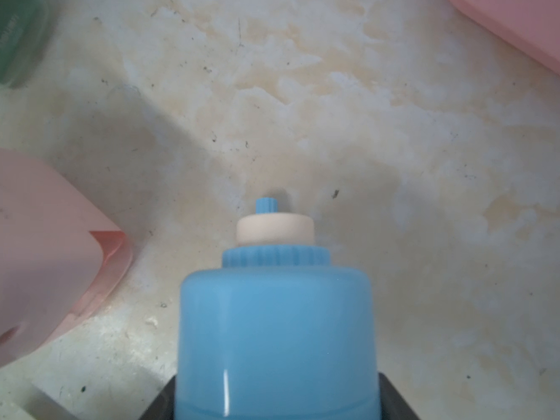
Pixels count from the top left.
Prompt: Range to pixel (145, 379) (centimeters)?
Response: 14.3 cm.

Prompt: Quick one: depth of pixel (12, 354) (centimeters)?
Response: That's 9.5 cm.

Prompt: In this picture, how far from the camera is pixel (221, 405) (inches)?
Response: Somewhere near 2.5 in.

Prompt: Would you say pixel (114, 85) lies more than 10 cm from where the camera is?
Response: Yep.

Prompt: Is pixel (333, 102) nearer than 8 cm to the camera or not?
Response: Nope.

